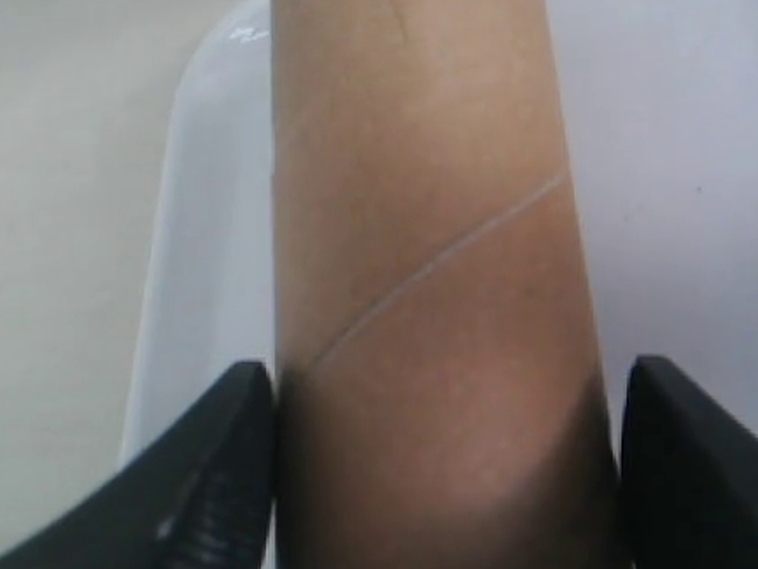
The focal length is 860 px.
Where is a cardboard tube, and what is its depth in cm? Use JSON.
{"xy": [445, 512], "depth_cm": 8.8}
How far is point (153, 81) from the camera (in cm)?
28.0
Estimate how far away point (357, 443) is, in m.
0.09
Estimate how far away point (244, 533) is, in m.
0.07
